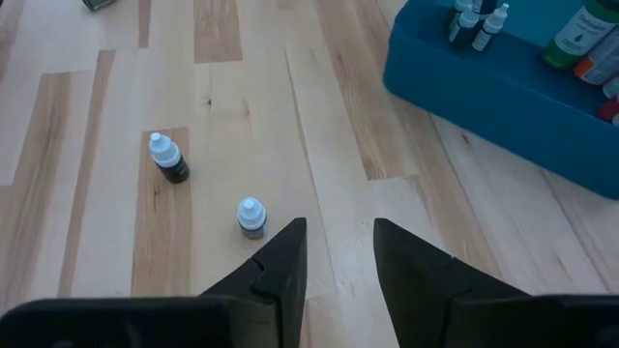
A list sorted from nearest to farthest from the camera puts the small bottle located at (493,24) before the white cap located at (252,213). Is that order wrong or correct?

wrong

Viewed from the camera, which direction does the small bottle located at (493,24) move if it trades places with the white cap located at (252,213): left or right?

left

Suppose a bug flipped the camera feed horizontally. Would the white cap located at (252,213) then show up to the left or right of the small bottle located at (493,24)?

right

